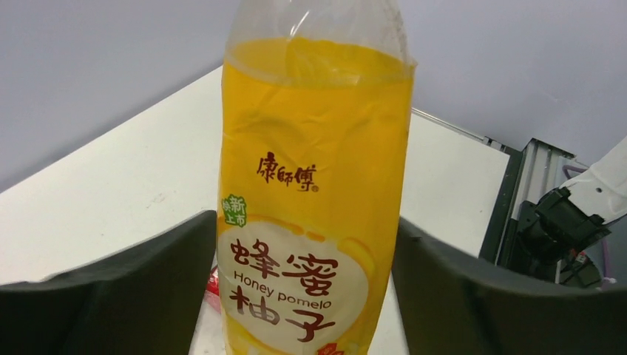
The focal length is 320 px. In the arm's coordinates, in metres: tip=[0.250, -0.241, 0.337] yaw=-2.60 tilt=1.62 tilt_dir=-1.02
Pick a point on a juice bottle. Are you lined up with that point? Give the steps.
Juice bottle: at (316, 92)
Spot straight below the gripper: below the image
Error right in the image ≈ -0.001 m
Error up in the image ≈ -0.016 m, after correcting for the viewing angle (in raw pixels, the point is above the landing spot)
Image right, in the arm's axes = (cos(yaw), sin(yaw)) = (cos(-2.60), sin(-2.60)) = (-0.857, -0.516)
Image up, in the arm's axes = (-sin(yaw), cos(yaw)) = (0.516, -0.857)
Move = error right × image right + error up × image up = -0.001 × (-0.857, -0.516) + (-0.016) × (0.516, -0.857) = (-0.007, 0.014) m
Goal = tip + move = (0.250, -0.241) + (-0.007, 0.014) = (0.243, -0.227) m
Length of the move = √((-0.007)² + 0.014²) = 0.016 m
Lined up (within 0.02 m)? 0.016 < 0.02, so yes
